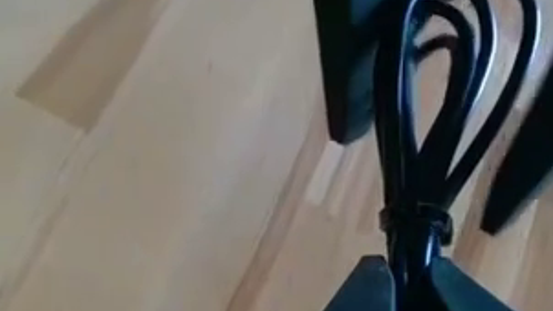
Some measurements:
**Question:** Between the spot at pixel (215,152) and the spot at pixel (77,74), how far is it, in centimeters? Digits only.
**Answer:** 6.5

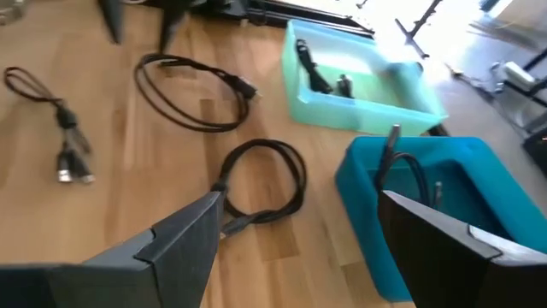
**Question:** Between the spot at pixel (429,257) and the spot at pixel (259,94), how far is it, in centimeters? Digits only.
**Answer:** 38.1

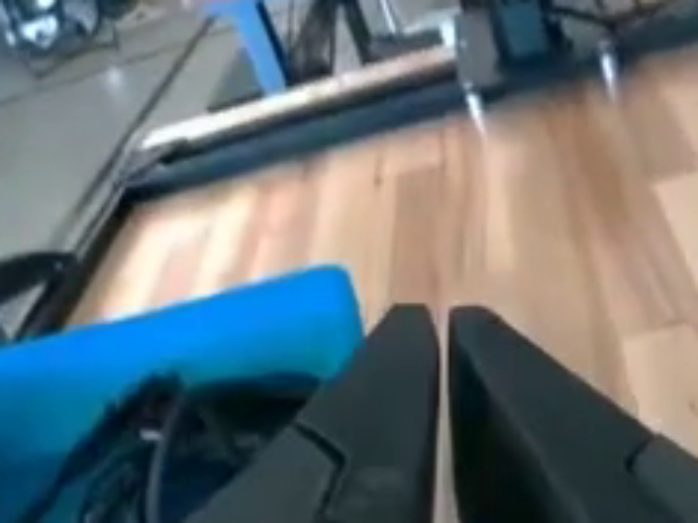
**Question:** Between the spot at pixel (51,16) and the spot at pixel (441,167), how far is it, in centimeters? Digits only.
**Answer:** 497.0

